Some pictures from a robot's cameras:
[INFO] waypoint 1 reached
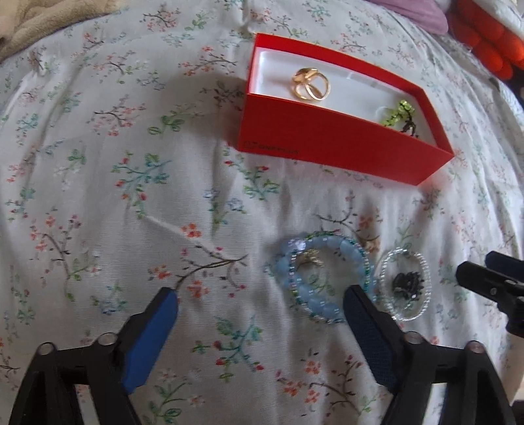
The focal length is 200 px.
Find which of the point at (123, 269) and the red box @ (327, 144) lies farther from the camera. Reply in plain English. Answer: I'd go with the red box @ (327, 144).
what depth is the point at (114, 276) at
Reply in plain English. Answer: Roughly 128 millimetres.
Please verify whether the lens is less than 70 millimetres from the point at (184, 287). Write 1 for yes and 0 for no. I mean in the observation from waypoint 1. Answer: 0
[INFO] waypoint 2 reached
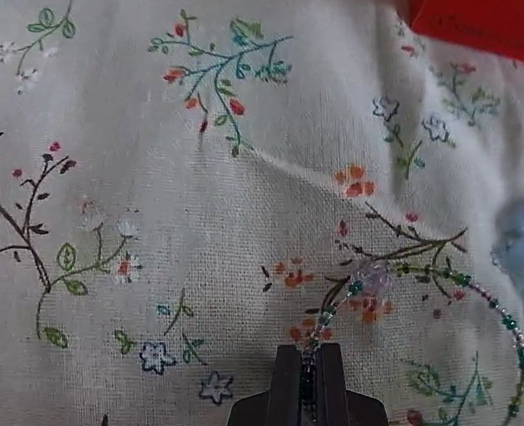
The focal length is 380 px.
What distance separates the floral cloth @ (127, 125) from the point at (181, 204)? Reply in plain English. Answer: The distance is about 32 millimetres.
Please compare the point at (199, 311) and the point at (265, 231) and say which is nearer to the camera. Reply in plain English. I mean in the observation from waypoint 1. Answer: The point at (199, 311), I think.
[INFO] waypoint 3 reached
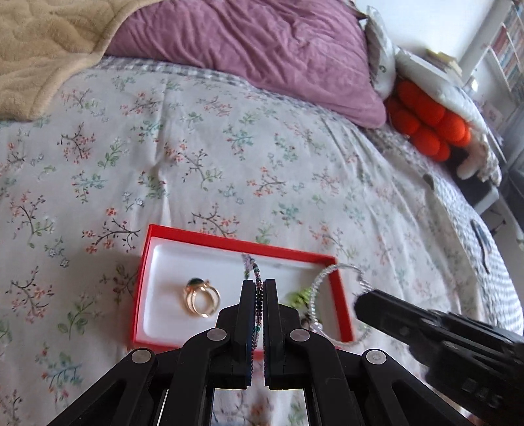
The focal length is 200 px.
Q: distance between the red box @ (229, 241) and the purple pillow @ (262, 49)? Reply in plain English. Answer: 502 millimetres or so.
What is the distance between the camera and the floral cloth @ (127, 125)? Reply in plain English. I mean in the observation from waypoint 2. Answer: Its depth is about 133 millimetres.
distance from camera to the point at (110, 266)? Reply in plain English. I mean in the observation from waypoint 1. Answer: It's roughly 129 millimetres from the lens.
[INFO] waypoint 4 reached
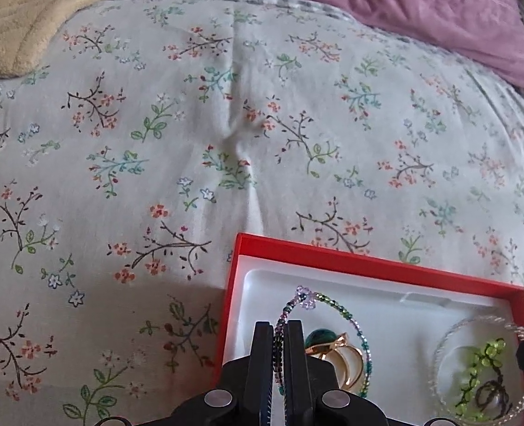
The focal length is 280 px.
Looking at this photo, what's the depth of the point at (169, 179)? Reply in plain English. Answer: The depth is 223 millimetres.
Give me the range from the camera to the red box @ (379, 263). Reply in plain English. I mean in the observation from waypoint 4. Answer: I'd estimate 154 millimetres.
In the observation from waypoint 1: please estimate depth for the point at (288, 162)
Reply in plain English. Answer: The camera is 183 millimetres from the point at (288, 162).
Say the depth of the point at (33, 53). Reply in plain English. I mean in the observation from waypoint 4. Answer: Close to 244 millimetres.
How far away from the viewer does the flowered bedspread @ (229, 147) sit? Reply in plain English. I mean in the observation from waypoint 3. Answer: Looks like 325 millimetres.
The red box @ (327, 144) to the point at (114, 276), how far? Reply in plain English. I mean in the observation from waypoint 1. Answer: That's roughly 171 millimetres.
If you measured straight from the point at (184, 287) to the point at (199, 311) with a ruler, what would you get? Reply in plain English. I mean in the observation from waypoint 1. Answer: Around 17 millimetres.
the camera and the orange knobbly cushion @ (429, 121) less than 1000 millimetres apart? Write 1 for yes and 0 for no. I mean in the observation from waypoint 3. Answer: 1
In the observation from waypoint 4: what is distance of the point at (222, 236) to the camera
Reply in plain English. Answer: Close to 204 millimetres.
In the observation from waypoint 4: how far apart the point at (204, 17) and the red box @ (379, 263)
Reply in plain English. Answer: ~298 millimetres
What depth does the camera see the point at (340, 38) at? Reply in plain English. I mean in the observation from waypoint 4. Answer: The depth is 331 millimetres.
